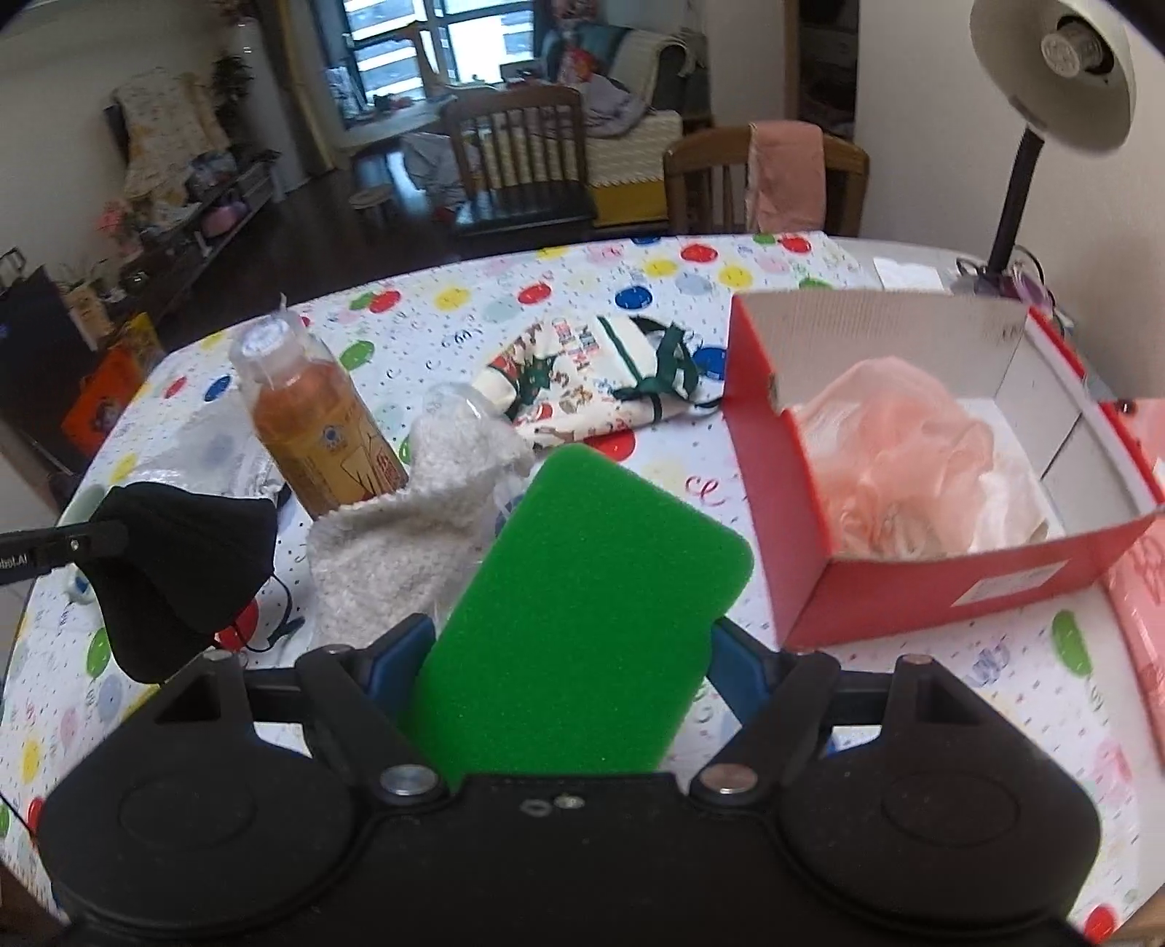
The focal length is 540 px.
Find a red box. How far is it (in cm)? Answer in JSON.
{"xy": [802, 525], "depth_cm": 23.8}
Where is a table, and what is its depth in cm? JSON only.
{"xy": [656, 452], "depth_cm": 38.7}
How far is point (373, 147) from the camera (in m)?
2.581
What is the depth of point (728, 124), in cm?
159.3
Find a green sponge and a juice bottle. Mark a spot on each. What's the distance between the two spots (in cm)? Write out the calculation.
Green sponge: at (598, 598), depth: about 13.4 cm
Juice bottle: at (321, 423), depth: about 25.6 cm
Gap across the image: about 14.9 cm
Depth gap = 25.6 - 13.4 = 12.2 cm
Total distance = sqrt(gap across the image^2 + depth gap^2) = sqrt(14.9^2 + 12.2^2) = 19.3 cm
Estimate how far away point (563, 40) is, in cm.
286.0
